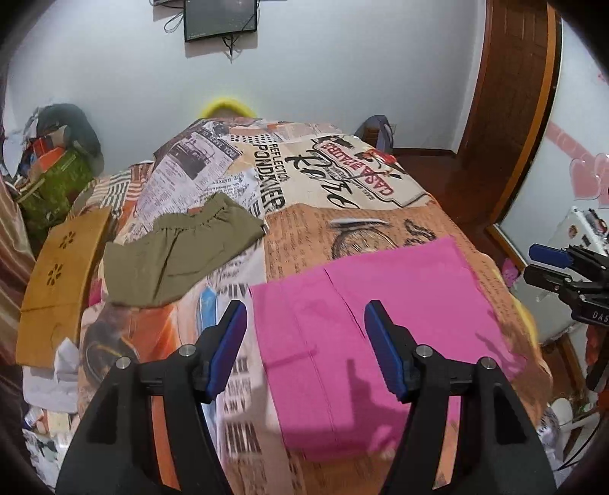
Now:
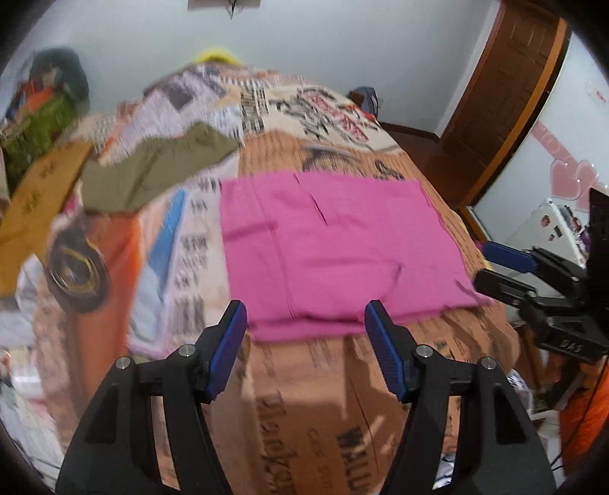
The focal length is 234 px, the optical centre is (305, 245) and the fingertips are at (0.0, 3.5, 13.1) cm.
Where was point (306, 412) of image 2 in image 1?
out of view
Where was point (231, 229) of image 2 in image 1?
[271, 357]
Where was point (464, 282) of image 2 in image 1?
[500, 347]
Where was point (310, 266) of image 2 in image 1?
[352, 391]
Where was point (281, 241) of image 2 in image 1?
[322, 369]
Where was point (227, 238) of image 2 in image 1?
[267, 366]
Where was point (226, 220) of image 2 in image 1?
[264, 343]
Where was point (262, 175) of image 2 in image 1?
[292, 273]
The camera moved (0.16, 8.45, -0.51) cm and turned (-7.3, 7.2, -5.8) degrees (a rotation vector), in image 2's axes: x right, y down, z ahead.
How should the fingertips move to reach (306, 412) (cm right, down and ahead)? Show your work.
In image 1: out of view, so can't triangulate
Depth by eye ≈ 11.4 cm
Right of the camera ≈ 0.0 cm
Down from the camera ≈ 10.0 cm
From the fingertips = (right, down, depth) - fingertips = (0.0, 10.0, 11.4) - (0.0, 3.5, 13.1) = (0.0, 6.5, -1.7) cm
Is that point where the fingertips would close? no
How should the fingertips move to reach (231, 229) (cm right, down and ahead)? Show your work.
In image 1: (271, 357)
Lens distortion: too large to triangulate
Depth by eye ≈ 19.9 cm
Right of the camera ≈ -6.6 cm
Down from the camera ≈ -1.4 cm
From the fingertips = (right, down, depth) - fingertips = (-6.6, -1.4, 19.9) - (0.0, 3.5, 13.1) = (-6.6, -4.9, 6.8) cm
Is that point where the fingertips would close? no
